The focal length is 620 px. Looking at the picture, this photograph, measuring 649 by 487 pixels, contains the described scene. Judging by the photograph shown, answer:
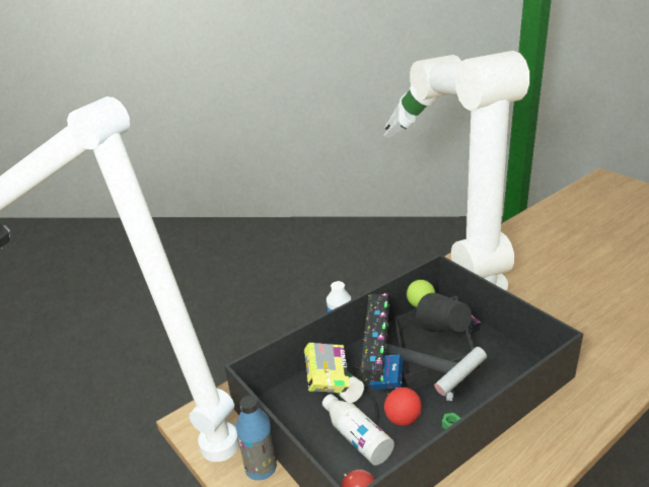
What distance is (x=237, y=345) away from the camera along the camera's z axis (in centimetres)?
276.8

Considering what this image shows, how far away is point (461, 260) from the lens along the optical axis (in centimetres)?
149.0

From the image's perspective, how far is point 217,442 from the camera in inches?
45.80

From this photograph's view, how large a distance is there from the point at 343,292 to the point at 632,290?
0.73 m

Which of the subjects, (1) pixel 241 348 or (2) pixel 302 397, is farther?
(1) pixel 241 348

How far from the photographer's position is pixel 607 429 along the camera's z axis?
3.824 feet

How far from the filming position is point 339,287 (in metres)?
1.41

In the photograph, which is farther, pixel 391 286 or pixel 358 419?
pixel 391 286

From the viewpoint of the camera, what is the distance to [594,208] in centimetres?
188.0

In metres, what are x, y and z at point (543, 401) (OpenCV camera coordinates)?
(0.442, 0.319, 1.234)

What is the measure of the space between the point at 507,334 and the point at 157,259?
2.699 feet

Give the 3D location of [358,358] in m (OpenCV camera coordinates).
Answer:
(0.076, 0.259, 1.381)

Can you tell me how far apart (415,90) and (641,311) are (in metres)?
0.81

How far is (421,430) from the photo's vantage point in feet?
3.92

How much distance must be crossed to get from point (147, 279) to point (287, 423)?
0.44 metres

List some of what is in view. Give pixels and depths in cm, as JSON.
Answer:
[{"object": "cup", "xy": [442, 314], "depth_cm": 129.5}, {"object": "bottle", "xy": [359, 430], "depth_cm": 113.9}, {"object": "box", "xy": [327, 367], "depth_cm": 118.0}]

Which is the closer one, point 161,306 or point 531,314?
point 161,306

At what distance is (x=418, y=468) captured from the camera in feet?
3.37
